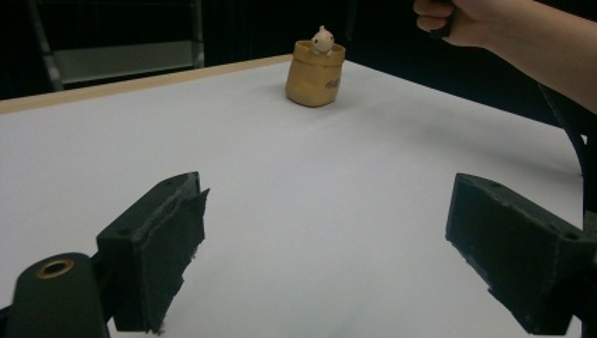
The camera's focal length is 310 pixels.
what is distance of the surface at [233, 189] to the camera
26.6 cm

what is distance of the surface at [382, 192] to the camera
29.1 cm

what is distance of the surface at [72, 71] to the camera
148.1 cm

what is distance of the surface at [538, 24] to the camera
31.8 cm

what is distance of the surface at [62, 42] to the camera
142.8 cm

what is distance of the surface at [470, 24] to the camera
35.0 cm

